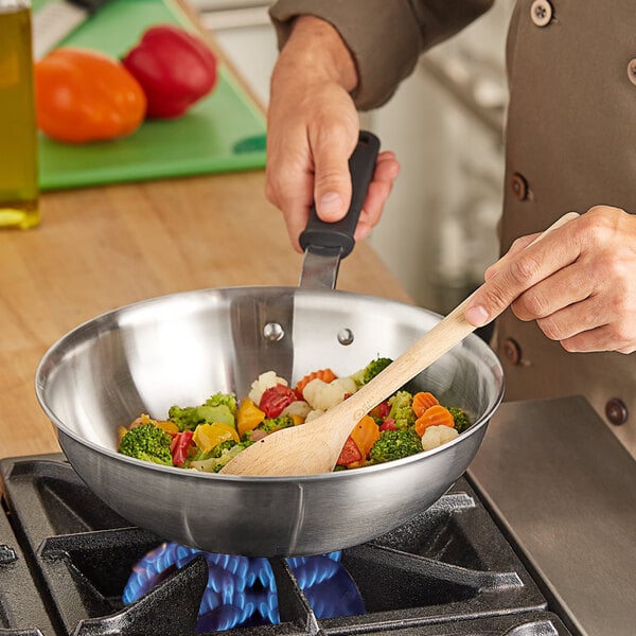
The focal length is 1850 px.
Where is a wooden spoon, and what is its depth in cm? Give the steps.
Position in the image: (345, 416)
Opposite edges: (224, 473), (577, 215)
Span in the image = √((577 - 224)² + (473 - 215)²) = 437 px
True span ≈ 23.2 cm
Depth = focal length · true span / span in the image = 1850 · 23.2 / 437 = 98.2 cm
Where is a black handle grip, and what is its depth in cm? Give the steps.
Position in the image: (357, 199)
Opposite edges: (323, 246), (376, 137)
Span in the image = √((376 - 323)² + (246 - 137)²) = 121 px
True span ≈ 7.5 cm
Depth = focal length · true span / span in the image = 1850 · 7.5 / 121 = 114.7 cm
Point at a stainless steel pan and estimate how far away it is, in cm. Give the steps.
Position in the image: (233, 360)
Opposite edges: (39, 399), (484, 424)
Span in the image = √((484 - 39)² + (424 - 399)²) = 446 px
True span ≈ 25.2 cm
Depth = focal length · true span / span in the image = 1850 · 25.2 / 446 = 104.5 cm
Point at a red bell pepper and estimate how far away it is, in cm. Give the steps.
Position in the image: (172, 69)
Opposite edges: (153, 27), (188, 108)
Span in the image = √((188 - 153)² + (108 - 27)²) = 88 px
True span ≈ 7.6 cm
Depth = focal length · true span / span in the image = 1850 · 7.6 / 88 = 159.8 cm
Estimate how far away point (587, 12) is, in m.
1.173
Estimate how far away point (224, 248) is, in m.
1.403
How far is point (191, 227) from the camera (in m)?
1.438
